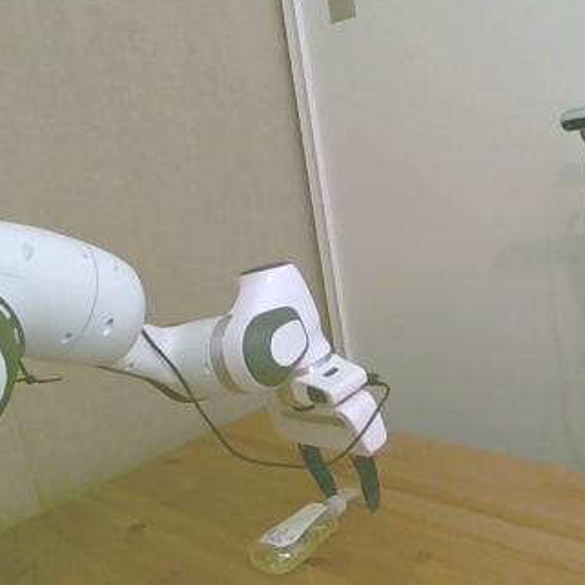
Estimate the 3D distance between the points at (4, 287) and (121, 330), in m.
0.109
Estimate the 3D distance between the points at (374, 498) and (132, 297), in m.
0.457
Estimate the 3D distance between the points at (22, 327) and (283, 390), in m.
0.392
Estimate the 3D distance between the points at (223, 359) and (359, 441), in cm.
20.1
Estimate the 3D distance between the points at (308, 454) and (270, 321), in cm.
26.9
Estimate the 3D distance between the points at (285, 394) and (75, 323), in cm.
35.7
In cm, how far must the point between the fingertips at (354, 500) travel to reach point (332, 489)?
4.1
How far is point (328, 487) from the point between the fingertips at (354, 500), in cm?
4.4
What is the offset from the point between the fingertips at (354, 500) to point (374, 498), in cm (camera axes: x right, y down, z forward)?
2.8, -1.3, -4.3
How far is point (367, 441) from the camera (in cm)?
87.0
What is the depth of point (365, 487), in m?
0.931
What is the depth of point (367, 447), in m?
0.873
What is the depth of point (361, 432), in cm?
86.6
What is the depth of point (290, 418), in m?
0.974
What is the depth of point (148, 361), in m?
0.796
